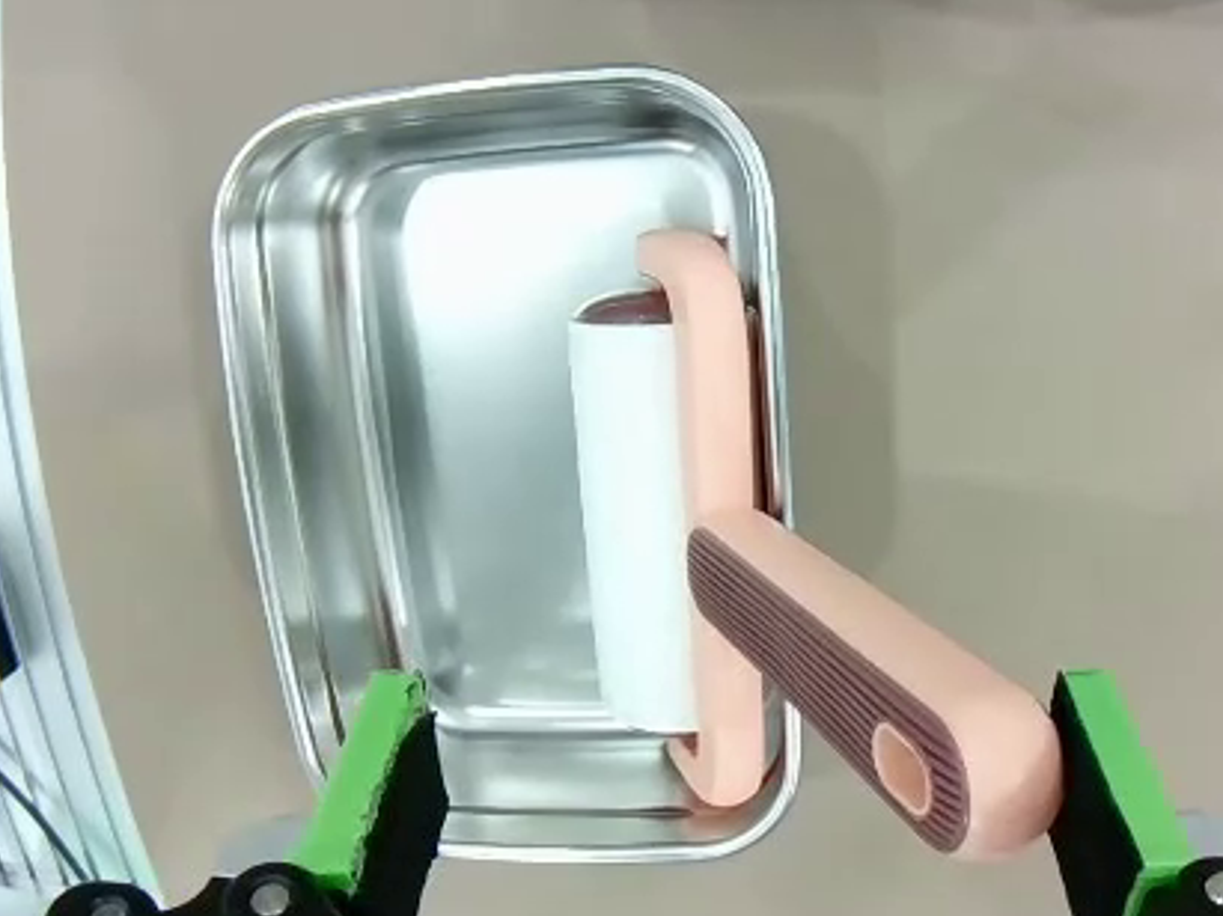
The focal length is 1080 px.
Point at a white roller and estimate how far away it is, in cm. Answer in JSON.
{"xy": [623, 361], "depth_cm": 23.4}
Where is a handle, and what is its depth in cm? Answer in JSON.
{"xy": [941, 733], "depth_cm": 14.0}
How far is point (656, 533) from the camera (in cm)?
23.9
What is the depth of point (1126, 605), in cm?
29.2
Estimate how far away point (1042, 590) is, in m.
0.29
